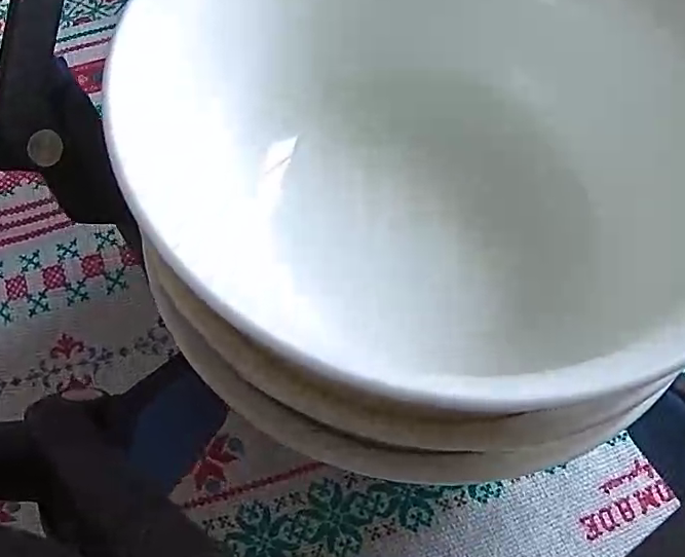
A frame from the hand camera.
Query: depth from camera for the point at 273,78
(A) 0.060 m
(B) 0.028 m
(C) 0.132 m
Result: C
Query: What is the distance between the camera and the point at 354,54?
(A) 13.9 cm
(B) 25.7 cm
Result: A
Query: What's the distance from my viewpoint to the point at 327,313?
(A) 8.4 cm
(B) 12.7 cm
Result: B
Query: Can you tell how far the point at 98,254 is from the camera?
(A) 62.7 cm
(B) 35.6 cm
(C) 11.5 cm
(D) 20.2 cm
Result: D
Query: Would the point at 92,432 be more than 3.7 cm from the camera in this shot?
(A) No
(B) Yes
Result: B
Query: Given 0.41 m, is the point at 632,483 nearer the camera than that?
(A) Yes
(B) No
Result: A
